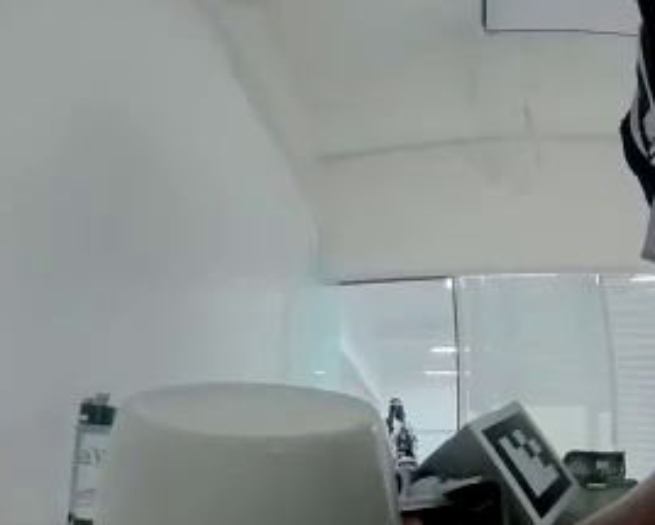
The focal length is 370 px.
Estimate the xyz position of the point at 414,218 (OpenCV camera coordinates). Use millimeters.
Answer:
(583, -304, 2589)

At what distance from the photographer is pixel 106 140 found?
725 millimetres

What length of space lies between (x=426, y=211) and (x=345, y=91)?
36.18 inches

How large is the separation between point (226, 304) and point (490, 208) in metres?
2.055

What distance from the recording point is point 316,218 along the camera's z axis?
2297 millimetres

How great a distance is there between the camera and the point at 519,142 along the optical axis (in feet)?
8.533

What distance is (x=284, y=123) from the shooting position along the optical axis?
1975 millimetres

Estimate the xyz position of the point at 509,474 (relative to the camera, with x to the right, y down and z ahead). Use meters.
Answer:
(0.088, 0.090, 0.146)

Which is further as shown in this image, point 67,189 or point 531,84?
point 531,84

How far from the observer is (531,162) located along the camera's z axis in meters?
2.559

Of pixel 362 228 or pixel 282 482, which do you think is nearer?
pixel 282 482

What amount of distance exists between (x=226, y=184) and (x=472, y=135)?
2.025 meters

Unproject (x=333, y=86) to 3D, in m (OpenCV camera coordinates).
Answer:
(0.061, -1.073, 2.287)

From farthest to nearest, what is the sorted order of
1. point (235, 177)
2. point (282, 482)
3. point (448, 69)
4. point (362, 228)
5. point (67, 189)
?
point (362, 228), point (448, 69), point (235, 177), point (67, 189), point (282, 482)

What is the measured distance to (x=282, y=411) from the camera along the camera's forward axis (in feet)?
0.266

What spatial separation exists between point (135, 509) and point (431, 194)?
2.708 m

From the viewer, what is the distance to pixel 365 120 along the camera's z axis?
2522 millimetres

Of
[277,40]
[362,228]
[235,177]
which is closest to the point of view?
[235,177]

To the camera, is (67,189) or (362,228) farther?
(362,228)

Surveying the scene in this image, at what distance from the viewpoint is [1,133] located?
47.4cm

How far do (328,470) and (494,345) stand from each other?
269.6 cm

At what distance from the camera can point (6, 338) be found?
16.87 inches

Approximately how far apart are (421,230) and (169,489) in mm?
2609
